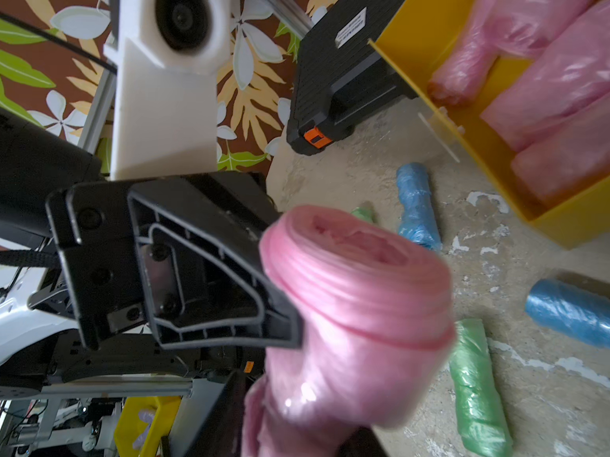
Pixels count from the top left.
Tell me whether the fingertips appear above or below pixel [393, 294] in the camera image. below
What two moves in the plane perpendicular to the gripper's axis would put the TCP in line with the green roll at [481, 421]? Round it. right: 18 cm, then down: 15 cm
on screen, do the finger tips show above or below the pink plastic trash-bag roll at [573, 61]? below
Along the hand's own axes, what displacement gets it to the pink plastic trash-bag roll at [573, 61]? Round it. right: 15 cm, then up: 10 cm, then forward: 9 cm
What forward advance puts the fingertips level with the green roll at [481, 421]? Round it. approximately 8 cm
